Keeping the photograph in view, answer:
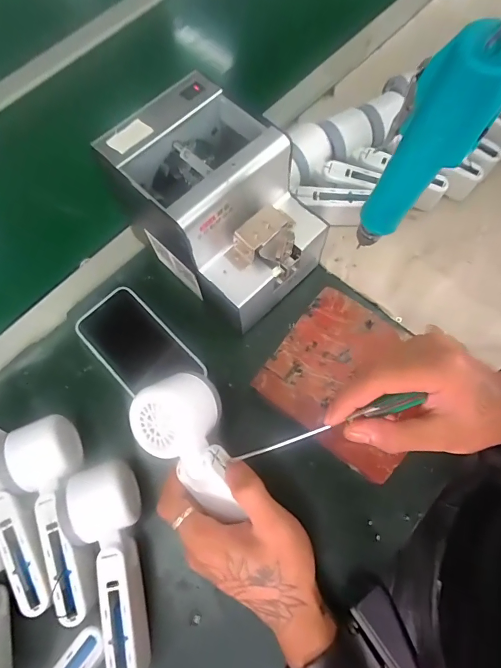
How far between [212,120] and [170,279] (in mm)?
165

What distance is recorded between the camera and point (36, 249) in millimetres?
521

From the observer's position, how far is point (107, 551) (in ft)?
1.017

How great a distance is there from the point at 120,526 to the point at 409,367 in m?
0.265

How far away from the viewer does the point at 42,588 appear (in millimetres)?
309

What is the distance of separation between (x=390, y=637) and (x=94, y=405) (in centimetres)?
32.5

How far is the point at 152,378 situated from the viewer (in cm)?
39.6

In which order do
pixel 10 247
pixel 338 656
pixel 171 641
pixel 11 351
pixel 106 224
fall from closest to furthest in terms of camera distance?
pixel 338 656, pixel 171 641, pixel 11 351, pixel 106 224, pixel 10 247

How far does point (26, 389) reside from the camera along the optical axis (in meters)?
0.397

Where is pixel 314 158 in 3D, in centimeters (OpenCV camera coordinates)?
(7.5, -20.5, 44.7)

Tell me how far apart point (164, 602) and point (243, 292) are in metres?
0.288

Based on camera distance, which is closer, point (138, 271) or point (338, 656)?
point (338, 656)

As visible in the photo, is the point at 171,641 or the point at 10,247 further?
the point at 10,247

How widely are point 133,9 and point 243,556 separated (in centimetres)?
82.9

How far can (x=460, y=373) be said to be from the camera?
0.247 m

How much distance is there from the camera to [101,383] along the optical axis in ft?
1.320

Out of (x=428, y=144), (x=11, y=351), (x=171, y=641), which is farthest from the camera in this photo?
(x=11, y=351)

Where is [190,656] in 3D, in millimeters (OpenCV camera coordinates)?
(-51, 275, 326)

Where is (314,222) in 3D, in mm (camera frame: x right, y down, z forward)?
(61, -106, 364)

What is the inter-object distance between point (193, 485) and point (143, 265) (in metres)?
0.253

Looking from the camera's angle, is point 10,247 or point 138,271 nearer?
point 138,271

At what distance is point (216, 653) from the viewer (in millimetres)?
328

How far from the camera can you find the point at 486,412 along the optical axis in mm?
250
